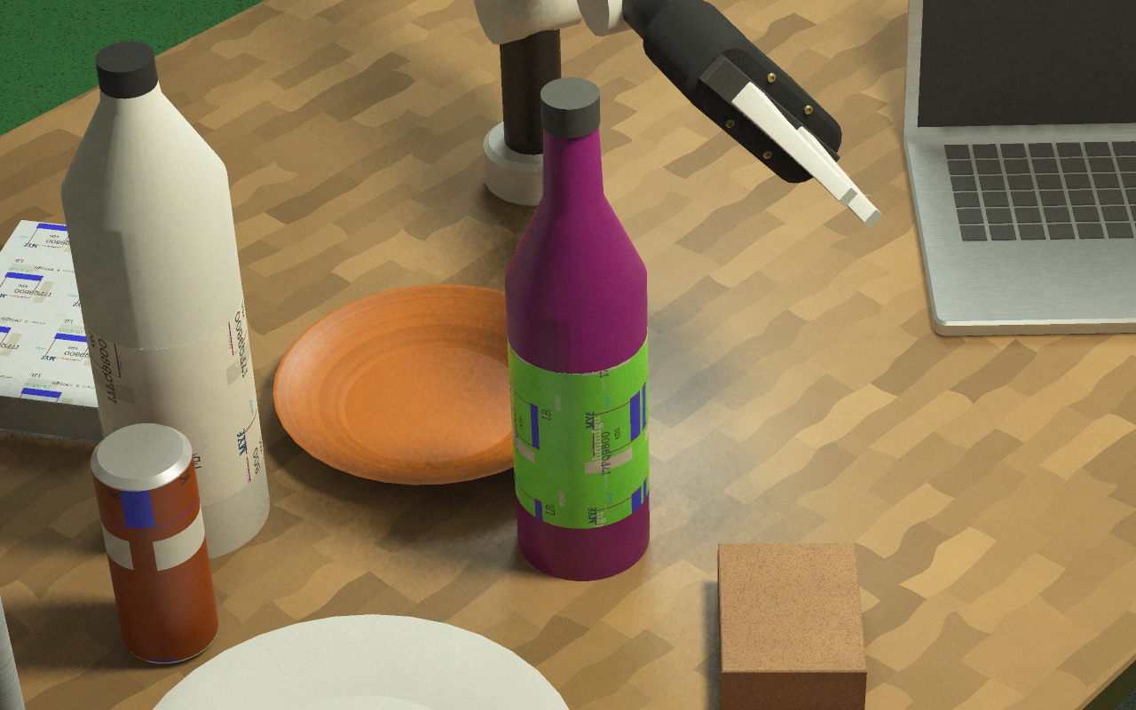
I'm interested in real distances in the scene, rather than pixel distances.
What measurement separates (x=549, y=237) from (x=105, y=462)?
0.259m

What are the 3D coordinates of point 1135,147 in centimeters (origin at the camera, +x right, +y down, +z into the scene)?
(38.6, -14.1, 178.0)

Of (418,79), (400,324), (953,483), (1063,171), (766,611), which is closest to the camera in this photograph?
(766,611)

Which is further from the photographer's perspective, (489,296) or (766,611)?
(489,296)

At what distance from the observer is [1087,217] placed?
171.7 centimetres

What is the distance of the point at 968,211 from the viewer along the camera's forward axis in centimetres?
172.6

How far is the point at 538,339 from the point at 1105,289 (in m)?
0.454

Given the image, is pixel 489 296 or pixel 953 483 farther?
pixel 489 296

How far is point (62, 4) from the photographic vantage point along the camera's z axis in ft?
11.319

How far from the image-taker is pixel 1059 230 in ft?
5.601

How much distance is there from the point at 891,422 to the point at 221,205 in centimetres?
44.3

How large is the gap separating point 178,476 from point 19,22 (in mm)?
2179

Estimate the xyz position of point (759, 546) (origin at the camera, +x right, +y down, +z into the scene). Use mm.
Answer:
(106, 106, 1450)

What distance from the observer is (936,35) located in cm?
175.9

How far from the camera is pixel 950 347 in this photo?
1.635 m

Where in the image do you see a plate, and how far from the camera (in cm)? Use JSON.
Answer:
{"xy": [404, 386], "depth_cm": 161.2}

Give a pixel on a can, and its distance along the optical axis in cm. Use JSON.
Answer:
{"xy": [155, 542], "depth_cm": 137.4}

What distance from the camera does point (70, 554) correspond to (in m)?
1.506

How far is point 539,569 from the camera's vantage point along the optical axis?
58.45 inches
